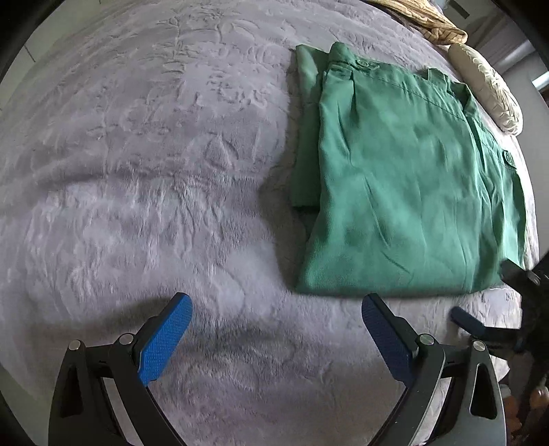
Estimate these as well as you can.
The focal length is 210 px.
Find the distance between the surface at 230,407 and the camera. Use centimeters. 10.9 centimetres
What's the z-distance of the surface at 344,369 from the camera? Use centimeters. 13.4 centimetres
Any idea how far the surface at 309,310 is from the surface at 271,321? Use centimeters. 2.9 centimetres
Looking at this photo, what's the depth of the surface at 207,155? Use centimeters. 14.6 centimetres
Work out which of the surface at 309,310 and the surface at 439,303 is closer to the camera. the surface at 309,310
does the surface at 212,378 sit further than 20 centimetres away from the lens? nope
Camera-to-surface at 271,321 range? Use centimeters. 13.1 centimetres
